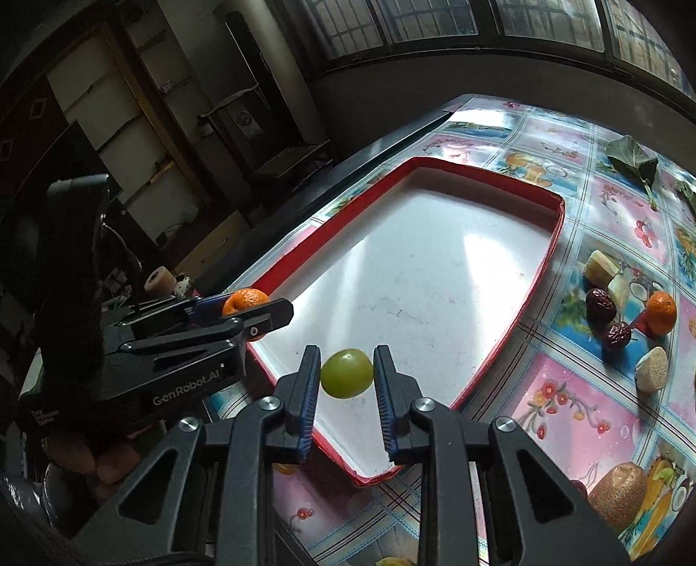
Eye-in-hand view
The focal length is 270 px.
Estimate depth: the spot at (212, 123). In inches, please. Tell me briefly. Answer: 47.2 inches, roughly.
Of the two, the spot at (412, 294) and the spot at (228, 438), which is closest to the camera? Answer in a sentence. Answer: It looks like the spot at (228, 438) is nearer.
What's the distance from my viewpoint to the spot at (547, 372) (inches)? Tell me briefly. Answer: Depth: 5.5 inches.
How far does the camera sit from the spot at (378, 333) (inches)? Tell me briefly. Answer: 8.0 inches from the camera.
